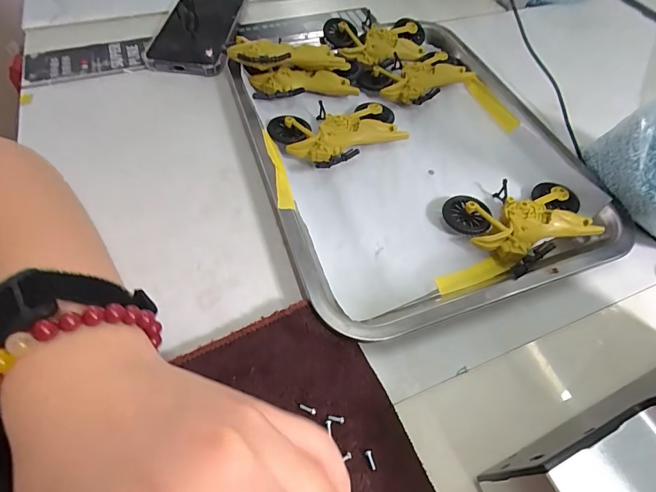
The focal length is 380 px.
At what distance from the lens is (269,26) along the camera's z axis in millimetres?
456

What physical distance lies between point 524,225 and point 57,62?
47.4 centimetres

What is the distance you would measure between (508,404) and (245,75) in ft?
1.135

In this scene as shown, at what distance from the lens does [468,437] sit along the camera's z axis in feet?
0.733

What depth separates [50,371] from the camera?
0.471 feet

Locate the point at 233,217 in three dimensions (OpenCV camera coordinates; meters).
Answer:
(-0.075, -0.023, 0.309)

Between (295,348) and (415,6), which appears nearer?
(295,348)

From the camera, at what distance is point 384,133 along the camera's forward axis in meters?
0.343

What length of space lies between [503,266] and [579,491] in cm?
17.3

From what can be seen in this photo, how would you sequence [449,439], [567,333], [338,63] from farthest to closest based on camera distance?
[338,63] > [567,333] > [449,439]

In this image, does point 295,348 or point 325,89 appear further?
point 325,89

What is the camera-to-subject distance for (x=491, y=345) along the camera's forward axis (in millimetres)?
251

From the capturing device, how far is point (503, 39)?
470 millimetres

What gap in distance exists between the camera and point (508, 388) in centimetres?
23.8

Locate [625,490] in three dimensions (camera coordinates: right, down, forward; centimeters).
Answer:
(11.2, 9.2, 13.9)

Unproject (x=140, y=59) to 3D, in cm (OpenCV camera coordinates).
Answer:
(-19.2, -19.2, 40.3)

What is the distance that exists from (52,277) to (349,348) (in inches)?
6.21

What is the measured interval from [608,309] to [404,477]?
19.2 cm

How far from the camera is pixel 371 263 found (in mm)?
284

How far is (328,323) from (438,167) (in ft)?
0.602

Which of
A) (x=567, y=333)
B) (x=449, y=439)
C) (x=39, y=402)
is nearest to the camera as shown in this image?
(x=39, y=402)

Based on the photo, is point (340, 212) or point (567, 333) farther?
point (340, 212)

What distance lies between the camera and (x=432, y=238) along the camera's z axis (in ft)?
0.981
